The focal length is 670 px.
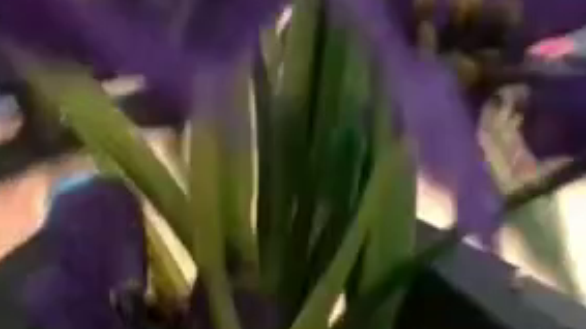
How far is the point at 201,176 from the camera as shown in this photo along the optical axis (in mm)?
89

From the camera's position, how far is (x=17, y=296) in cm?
6.7

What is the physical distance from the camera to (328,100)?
0.089m

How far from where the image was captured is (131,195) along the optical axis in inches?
3.72

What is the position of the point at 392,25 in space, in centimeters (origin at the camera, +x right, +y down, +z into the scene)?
(1.1, -1.6, 8.0)

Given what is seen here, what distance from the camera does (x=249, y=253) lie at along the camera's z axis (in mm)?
97

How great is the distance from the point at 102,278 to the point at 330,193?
33mm

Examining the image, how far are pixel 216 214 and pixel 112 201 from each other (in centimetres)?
1.6

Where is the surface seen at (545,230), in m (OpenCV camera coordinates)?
(0.165, 0.043, 0.490)

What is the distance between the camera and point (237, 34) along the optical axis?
7.9cm

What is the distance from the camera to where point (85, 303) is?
0.078m

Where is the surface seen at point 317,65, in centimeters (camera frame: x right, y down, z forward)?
(0.3, -1.3, 8.8)

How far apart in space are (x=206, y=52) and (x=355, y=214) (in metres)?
0.032

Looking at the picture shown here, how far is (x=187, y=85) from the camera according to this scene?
80 mm

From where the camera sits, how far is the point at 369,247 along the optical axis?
0.093 m

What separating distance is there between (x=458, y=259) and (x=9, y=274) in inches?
2.04
